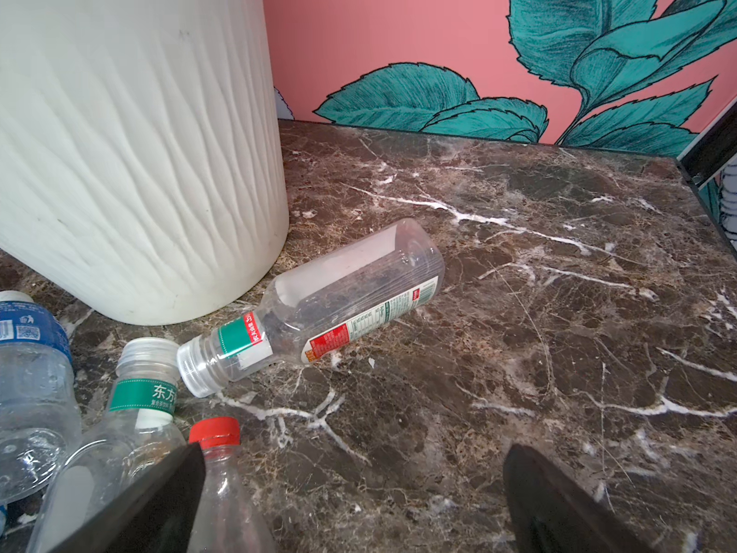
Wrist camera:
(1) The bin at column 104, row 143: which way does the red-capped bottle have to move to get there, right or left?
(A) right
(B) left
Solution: (B)
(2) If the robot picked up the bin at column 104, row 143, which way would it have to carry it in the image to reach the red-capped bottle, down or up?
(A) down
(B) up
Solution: (A)
